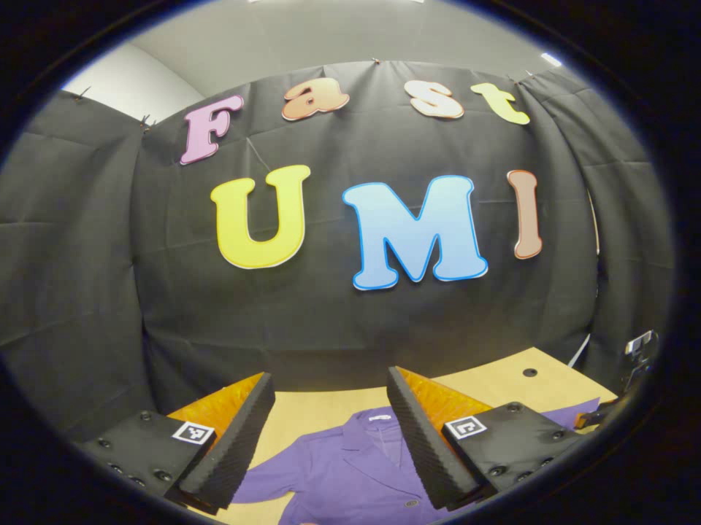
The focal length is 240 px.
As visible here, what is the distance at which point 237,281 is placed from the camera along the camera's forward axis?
669 millimetres

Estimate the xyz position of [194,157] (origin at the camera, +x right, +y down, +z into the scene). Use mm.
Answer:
(-628, -507, 712)

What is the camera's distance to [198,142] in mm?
713

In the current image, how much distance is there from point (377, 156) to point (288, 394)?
916 mm

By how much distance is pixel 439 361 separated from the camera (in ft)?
2.11

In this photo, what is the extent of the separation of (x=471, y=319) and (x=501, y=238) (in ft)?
0.98

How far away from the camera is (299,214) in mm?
674

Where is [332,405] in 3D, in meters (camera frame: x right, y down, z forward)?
(-0.041, 0.477, 0.568)

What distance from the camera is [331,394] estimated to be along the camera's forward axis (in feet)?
2.04

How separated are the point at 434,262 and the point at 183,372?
3.440 ft

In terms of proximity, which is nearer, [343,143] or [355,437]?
[355,437]

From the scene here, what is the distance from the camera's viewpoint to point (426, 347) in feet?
2.10

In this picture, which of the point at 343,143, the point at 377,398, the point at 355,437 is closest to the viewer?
the point at 355,437

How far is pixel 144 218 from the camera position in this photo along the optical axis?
0.69 meters

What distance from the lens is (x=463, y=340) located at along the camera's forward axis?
2.101 ft

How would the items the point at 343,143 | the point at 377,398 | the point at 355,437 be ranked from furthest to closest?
the point at 343,143
the point at 377,398
the point at 355,437

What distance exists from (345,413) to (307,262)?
1.676ft

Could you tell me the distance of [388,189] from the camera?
656mm

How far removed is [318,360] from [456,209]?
2.172ft

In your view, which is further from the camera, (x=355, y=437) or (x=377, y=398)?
(x=377, y=398)

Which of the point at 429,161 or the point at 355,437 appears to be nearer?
the point at 355,437

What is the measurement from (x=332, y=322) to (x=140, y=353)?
2.911 ft

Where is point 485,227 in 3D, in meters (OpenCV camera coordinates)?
(0.421, -0.125, 0.633)
